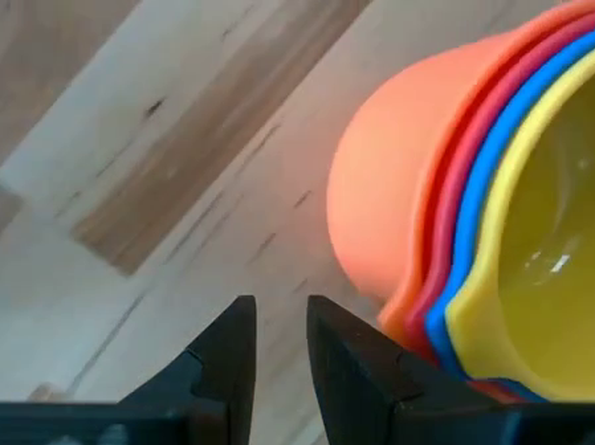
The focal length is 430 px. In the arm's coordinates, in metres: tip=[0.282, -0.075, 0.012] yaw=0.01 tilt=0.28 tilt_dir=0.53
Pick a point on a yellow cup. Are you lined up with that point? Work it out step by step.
Yellow cup: at (557, 310)
Where the gripper would land: (261, 288)
Gap right in the picture ≈ 0.076 m
Gap up in the picture ≈ -0.002 m
Picture right, in the arm's axes = (cos(yaw), sin(yaw)) = (cos(0.01), sin(0.01)) = (1.000, 0.010)
Picture up, in the arm's axes = (-sin(yaw), cos(yaw)) = (-0.010, 1.000)
Move = gap right × picture right + gap up × picture up = 0.076 × (1.000, 0.010) + (-0.002) × (-0.010, 1.000) = (0.076, -0.001) m
Target = tip + move = (0.282, -0.075) + (0.076, -0.001) = (0.358, -0.076) m
Distance to move = √(0.076² + (-0.001)²) = 0.076 m
Lined up (within 0.02 m)? 0.076 ≥ 0.02, so no
